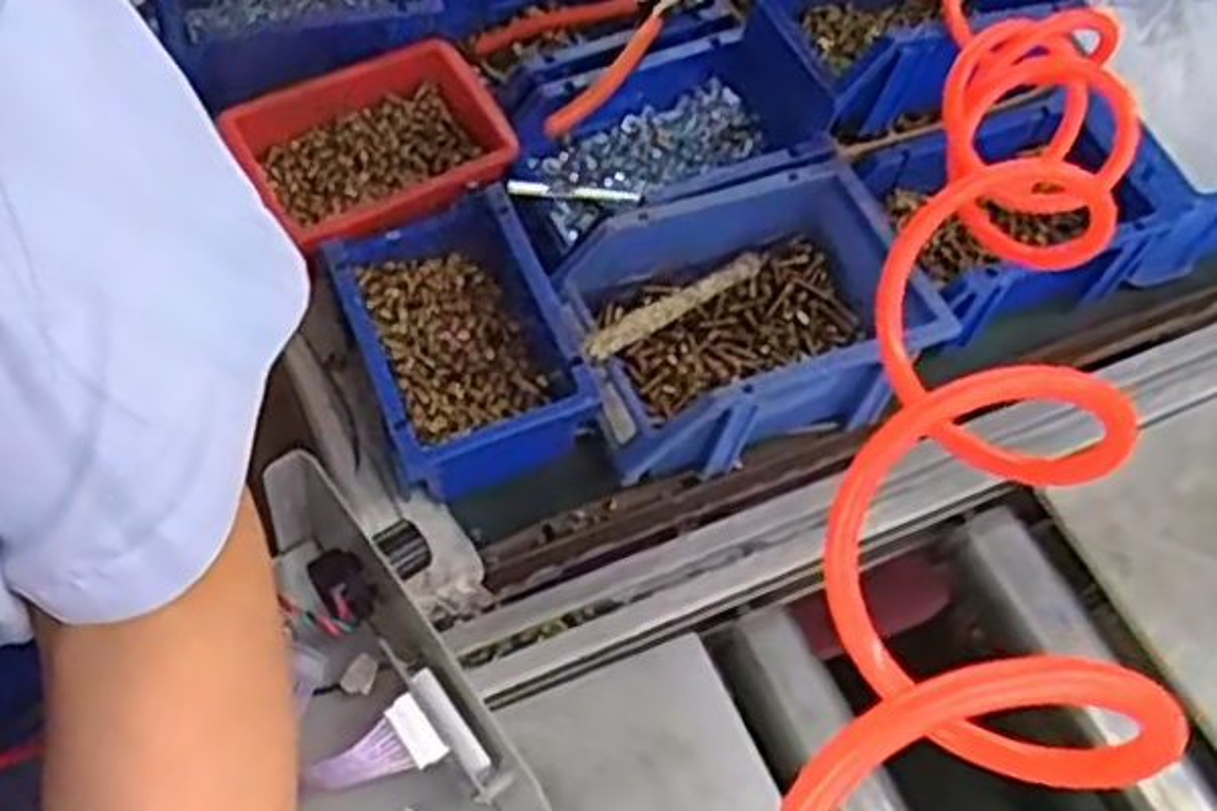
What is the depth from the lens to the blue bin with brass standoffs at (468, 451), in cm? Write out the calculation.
Edges: (421, 220), (513, 477)
Actual size parallel to the image plane ≈ 14.0 cm
Size in the image = √((513 − 421)² + (477 − 220)²) = 273 px
Focal length ≈ 1260 px
Depth = focal length × actual size / size in the image = 1260 × 14.0 / 273 = 64.6 cm
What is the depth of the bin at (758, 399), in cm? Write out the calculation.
Edges: (599, 420), (948, 304)
Actual size parallel to the image plane ≈ 19.4 cm
Size in the image = √((948 − 599)² + (420 − 304)²) = 368 px
Depth = focal length × actual size / size in the image = 1260 × 19.4 / 368 = 66.4 cm
